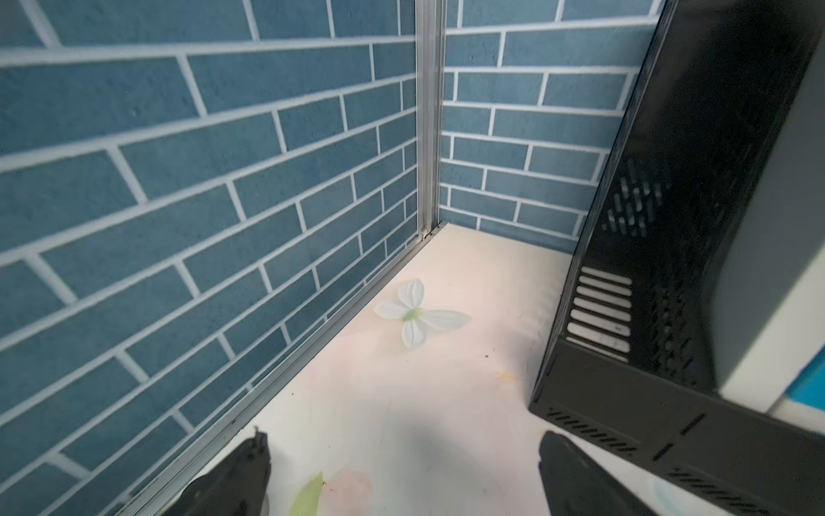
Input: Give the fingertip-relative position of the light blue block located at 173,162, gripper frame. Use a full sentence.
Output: The TCP reaches the light blue block located at 173,162 after a tool-frame translation of 17.1 cm left, 5.8 cm up and 16.2 cm forward.
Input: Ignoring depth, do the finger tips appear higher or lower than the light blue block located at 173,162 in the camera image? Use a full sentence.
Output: The finger tips are lower in the camera image.
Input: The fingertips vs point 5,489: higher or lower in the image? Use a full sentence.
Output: The fingertips are higher in the image.
